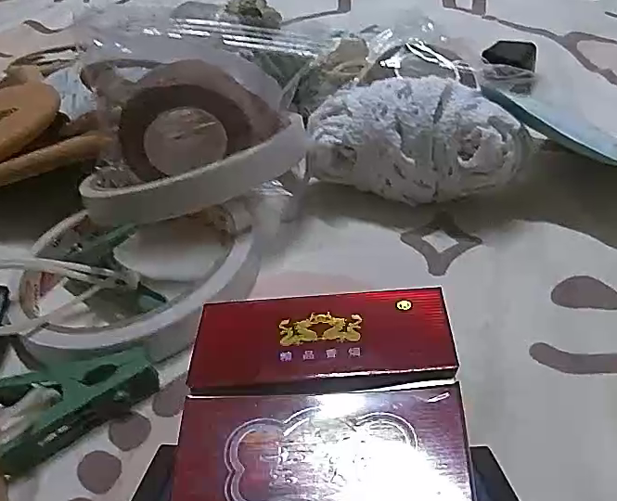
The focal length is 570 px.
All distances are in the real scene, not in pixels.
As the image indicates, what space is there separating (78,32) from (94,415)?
451 mm

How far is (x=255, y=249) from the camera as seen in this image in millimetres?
187

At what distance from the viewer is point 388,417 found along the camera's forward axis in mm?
100

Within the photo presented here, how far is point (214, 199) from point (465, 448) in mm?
112

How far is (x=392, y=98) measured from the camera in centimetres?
18.9

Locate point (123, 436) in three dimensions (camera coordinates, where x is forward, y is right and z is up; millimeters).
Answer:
(139, -49, -48)

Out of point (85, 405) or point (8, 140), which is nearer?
point (85, 405)

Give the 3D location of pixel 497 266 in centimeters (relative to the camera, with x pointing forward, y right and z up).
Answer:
(17.4, 6.0, -0.4)

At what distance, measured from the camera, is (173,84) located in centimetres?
18.1

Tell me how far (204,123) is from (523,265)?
11.5cm

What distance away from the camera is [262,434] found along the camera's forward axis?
10.1 cm

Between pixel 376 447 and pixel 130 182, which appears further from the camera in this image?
pixel 130 182

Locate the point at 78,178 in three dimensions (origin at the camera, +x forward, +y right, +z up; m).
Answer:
(0.244, -0.104, 0.034)

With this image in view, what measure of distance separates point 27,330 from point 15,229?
87 millimetres

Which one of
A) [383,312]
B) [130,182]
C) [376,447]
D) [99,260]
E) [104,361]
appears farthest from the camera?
[130,182]

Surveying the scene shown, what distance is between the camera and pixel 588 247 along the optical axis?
173 millimetres

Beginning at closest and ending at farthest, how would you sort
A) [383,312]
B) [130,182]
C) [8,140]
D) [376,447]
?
[376,447]
[383,312]
[130,182]
[8,140]

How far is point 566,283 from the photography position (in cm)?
16.3

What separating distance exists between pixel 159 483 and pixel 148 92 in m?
0.131

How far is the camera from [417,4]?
17.03 inches

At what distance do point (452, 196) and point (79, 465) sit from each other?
0.485 feet

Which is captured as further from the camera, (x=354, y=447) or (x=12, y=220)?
(x=12, y=220)

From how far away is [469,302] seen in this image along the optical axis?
0.538 feet
